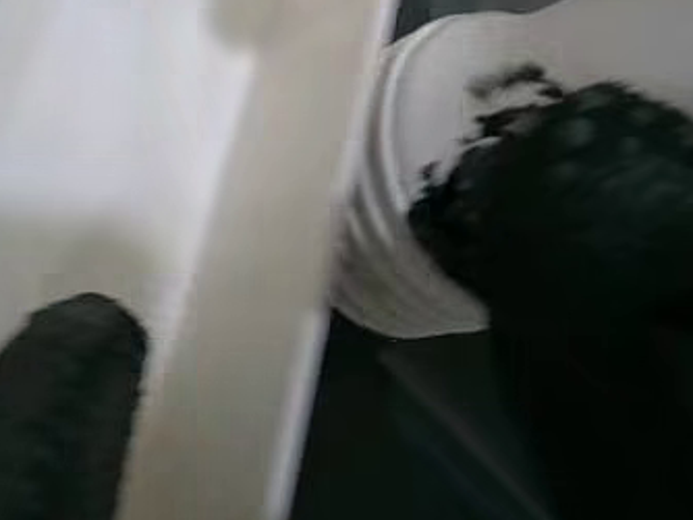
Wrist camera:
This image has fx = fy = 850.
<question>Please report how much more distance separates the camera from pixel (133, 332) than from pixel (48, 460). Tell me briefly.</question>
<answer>The depth of pixel (133, 332) exceeds that of pixel (48, 460) by 0.9 in.</answer>
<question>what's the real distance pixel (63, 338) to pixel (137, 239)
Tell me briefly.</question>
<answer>The estimated distance from pixel (137, 239) to pixel (63, 338) is 2.0 in.</answer>
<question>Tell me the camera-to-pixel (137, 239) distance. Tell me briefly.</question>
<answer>The z-distance from the camera to pixel (137, 239) is 5.1 in.</answer>
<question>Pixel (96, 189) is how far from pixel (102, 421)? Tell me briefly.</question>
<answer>The segment joining pixel (102, 421) and pixel (96, 189) has a length of 2.5 in.</answer>
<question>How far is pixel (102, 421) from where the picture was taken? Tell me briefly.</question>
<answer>In camera coordinates, pixel (102, 421) has a depth of 3.0 in.</answer>
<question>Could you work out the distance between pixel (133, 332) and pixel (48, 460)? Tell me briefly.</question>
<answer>Measured point to point, pixel (133, 332) and pixel (48, 460) are 1.0 in apart.</answer>
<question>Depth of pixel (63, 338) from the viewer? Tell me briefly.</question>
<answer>Pixel (63, 338) appears at a camera distance of 3.2 in.</answer>
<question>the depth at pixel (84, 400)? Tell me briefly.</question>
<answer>From the lens, pixel (84, 400) is about 2.9 in away.</answer>
